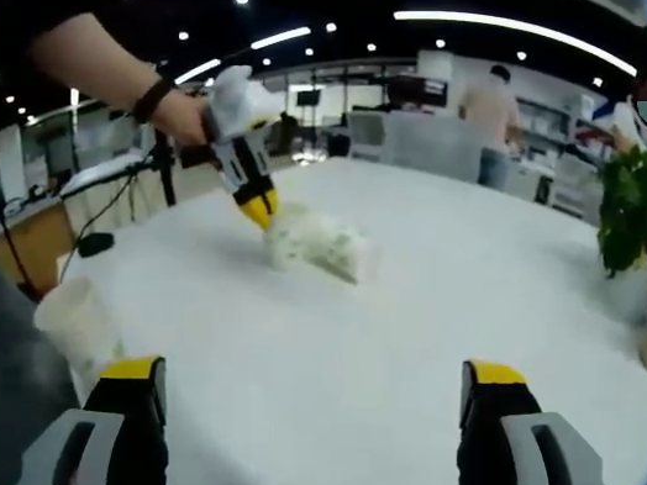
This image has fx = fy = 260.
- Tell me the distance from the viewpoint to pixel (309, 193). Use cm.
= 72.0
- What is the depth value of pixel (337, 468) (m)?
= 0.140
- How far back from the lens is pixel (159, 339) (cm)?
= 24.1
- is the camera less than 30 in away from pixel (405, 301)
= yes
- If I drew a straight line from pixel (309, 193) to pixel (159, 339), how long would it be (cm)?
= 55.9
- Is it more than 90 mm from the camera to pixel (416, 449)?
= yes
